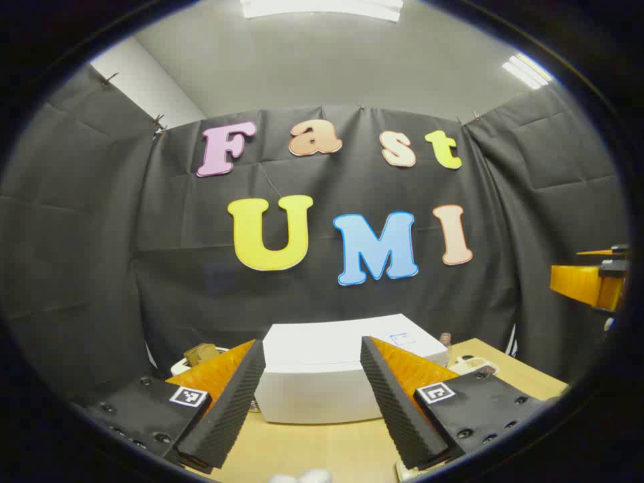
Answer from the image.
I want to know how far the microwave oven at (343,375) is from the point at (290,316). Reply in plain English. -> About 18.4 inches, straight-line.
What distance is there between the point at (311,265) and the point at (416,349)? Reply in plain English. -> Close to 21.2 inches.
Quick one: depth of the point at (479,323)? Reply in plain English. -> Approximately 31.2 inches.
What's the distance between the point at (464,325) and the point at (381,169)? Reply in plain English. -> 37.3 inches
